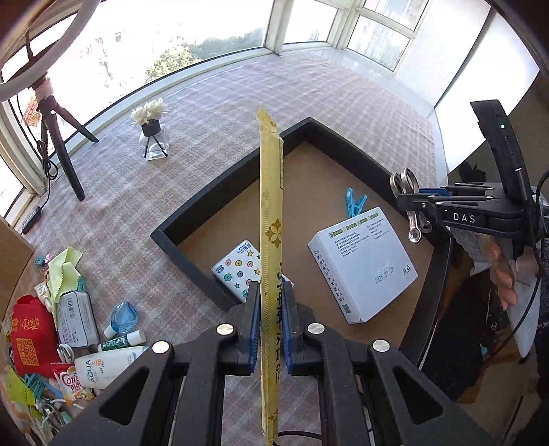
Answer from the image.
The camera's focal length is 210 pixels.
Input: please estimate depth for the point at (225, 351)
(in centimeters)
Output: 7.0 centimeters
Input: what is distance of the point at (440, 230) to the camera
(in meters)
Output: 0.295 meters
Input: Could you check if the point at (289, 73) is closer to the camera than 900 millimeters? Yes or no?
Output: yes
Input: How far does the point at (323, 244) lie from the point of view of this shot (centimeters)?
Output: 23.8 centimeters
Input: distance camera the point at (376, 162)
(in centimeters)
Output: 31.3 centimeters
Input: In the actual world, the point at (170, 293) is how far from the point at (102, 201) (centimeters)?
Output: 19.1 centimeters
